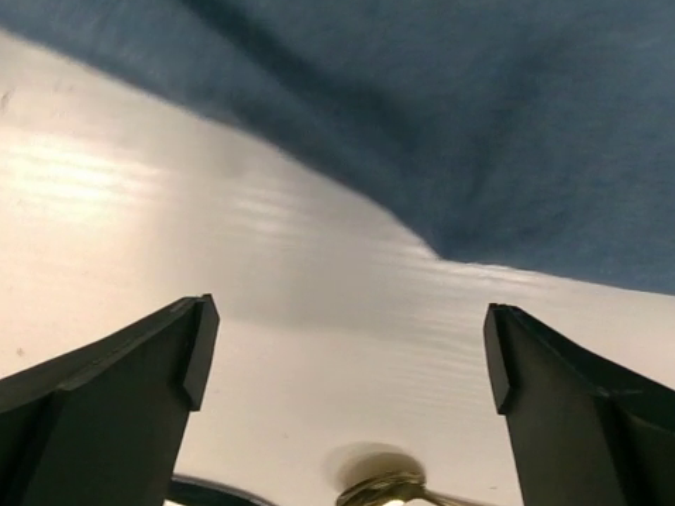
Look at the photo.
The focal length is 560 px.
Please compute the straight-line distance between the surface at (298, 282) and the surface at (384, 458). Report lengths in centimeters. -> 10.8 cm
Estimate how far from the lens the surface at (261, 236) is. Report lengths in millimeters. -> 193 mm
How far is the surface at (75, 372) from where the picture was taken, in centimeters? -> 9.7 cm
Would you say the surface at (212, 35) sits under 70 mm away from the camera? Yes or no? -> no
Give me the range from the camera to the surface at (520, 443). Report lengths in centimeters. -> 12.2 cm
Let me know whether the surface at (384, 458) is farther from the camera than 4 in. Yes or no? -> yes
